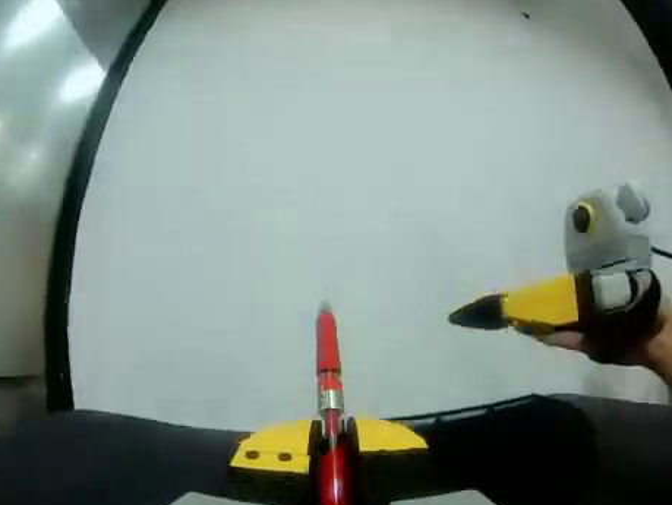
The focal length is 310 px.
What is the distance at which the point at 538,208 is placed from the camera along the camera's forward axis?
2.281 ft

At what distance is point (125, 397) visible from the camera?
0.519m

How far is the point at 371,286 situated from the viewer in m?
0.621

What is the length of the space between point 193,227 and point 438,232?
1.764ft

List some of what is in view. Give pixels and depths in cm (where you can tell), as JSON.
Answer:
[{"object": "red pen", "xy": [330, 441]}, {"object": "white wall", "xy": [409, 192], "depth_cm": 68.2}]

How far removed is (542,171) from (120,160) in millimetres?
1171

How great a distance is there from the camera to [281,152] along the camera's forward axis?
68.8cm

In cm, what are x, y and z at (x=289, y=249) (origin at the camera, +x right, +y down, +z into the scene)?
(-9.5, -0.7, 62.9)

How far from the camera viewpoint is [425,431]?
27.4 cm

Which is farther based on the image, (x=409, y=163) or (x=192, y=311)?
(x=409, y=163)

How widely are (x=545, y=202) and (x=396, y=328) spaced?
1.806ft

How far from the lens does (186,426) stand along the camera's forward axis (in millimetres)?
515

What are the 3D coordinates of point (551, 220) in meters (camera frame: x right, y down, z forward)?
(0.580, -0.100, 0.689)

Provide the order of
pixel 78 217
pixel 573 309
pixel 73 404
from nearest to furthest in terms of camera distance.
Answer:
pixel 573 309, pixel 73 404, pixel 78 217

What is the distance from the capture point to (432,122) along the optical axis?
29.23 inches

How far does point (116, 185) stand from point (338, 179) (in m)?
0.574

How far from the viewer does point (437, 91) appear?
77.6 cm

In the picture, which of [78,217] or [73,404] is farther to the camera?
[78,217]
